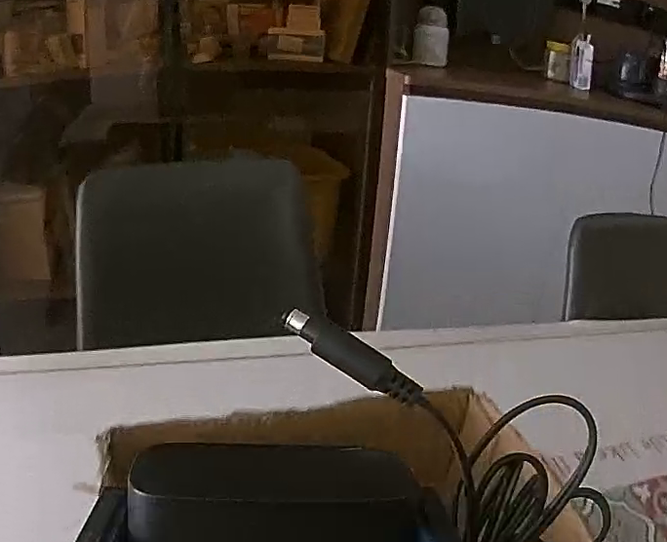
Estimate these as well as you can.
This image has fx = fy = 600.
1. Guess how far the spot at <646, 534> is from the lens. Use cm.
44.7 cm
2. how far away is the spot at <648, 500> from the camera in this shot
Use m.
0.487 m
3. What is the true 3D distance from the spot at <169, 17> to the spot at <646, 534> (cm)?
107.7 cm
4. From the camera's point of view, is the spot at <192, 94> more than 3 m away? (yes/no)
no
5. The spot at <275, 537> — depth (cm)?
9.3 cm
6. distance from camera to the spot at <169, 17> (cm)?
101.9 cm
